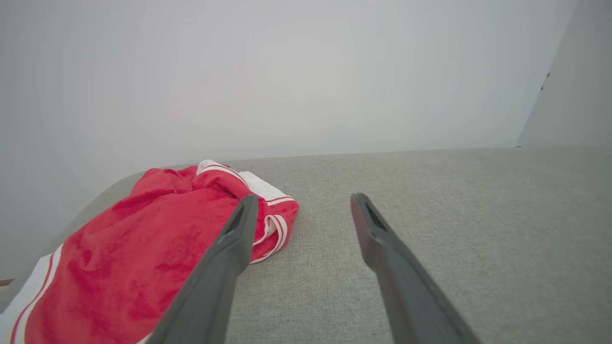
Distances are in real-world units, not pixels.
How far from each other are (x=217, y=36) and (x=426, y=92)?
18.18 inches

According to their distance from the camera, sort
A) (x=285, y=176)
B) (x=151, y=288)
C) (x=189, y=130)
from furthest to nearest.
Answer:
(x=189, y=130), (x=285, y=176), (x=151, y=288)

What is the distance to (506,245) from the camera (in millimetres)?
247

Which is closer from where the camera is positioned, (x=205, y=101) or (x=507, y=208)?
(x=507, y=208)

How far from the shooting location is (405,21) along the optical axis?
1.508ft

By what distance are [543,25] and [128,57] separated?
0.874 metres

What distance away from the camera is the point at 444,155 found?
42.9 cm

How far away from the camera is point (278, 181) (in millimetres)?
374

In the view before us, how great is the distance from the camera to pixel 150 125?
531mm

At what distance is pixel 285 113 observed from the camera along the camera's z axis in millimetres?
534

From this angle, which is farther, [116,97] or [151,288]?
[116,97]

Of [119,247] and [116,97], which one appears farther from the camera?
[116,97]

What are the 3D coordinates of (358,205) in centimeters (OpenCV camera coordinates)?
(2.2, 1.6, 9.5)

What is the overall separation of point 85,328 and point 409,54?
0.631m

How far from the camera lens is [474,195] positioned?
321mm

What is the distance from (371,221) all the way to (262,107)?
18.83 inches

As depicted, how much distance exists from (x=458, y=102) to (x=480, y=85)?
60mm

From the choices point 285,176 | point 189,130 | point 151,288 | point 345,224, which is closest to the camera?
point 151,288

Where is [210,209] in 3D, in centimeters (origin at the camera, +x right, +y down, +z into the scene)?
(-9.7, 4.6, 24.5)

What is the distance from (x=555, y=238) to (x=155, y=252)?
42.5 cm

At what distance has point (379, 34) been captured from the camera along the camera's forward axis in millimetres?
467

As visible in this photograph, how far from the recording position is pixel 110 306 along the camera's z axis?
200 mm

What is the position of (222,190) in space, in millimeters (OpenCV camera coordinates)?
(-94, 29, 269)
